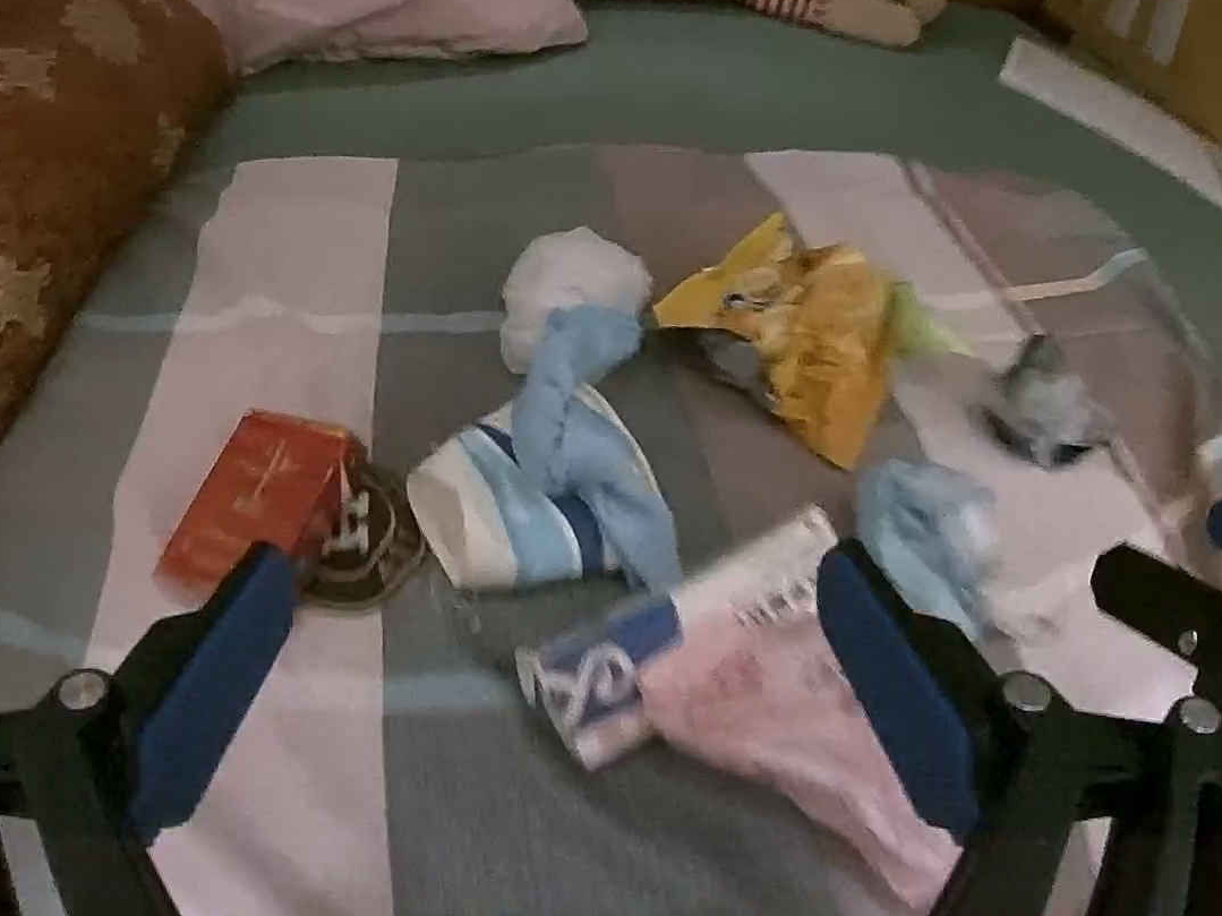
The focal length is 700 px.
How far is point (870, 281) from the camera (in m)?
0.330
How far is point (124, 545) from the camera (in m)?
0.259
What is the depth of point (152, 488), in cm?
28.2
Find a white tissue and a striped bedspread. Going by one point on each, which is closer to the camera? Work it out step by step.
White tissue: at (578, 266), depth ≈ 32.6 cm
Striped bedspread: at (433, 910), depth ≈ 17.2 cm
Compare the depths: 17.2 < 32.6
Closer: striped bedspread
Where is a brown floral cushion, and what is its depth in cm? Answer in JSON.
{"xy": [30, 134], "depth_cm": 30.4}
